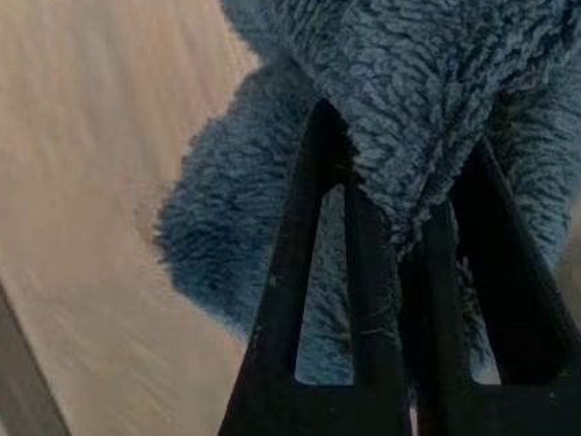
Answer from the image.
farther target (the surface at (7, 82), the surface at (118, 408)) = surface at (118, 408)
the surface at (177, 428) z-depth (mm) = 645
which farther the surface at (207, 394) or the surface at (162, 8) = surface at (207, 394)
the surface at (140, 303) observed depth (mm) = 582
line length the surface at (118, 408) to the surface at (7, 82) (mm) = 255
